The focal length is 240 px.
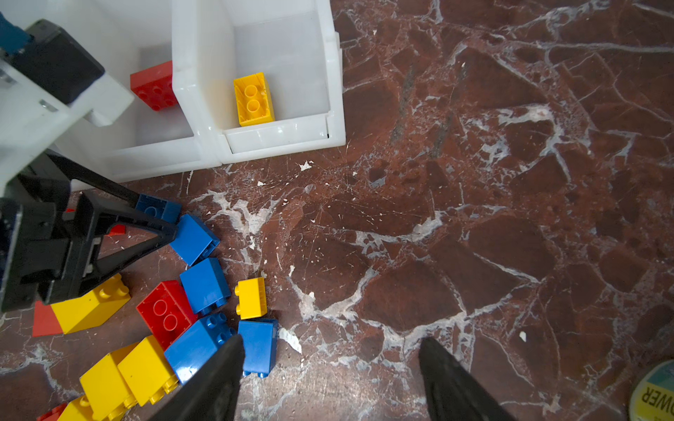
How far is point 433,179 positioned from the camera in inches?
9.22

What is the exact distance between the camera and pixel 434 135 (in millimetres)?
242

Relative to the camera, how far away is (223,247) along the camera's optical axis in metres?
0.242

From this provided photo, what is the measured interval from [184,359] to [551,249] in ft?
1.083

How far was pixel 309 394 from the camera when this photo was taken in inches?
8.30

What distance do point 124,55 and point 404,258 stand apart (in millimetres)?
367

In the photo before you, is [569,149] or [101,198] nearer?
[101,198]

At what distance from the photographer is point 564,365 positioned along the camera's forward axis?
7.75 inches

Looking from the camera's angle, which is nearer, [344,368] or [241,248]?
[344,368]

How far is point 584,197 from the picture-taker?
0.218m

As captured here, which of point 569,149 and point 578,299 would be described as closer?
point 578,299

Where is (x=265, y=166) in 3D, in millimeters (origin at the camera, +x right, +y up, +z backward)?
(-67, 45, -253)

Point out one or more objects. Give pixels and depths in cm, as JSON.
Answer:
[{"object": "yellow brick", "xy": [253, 98], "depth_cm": 24.0}, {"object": "red brick", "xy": [153, 88], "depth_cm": 24.4}]

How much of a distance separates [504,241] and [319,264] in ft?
0.564

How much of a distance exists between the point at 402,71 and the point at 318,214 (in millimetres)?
172

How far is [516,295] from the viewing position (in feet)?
0.687

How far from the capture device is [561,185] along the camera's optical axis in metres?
0.222

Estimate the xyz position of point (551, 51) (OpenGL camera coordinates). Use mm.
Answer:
(231, 155, -246)
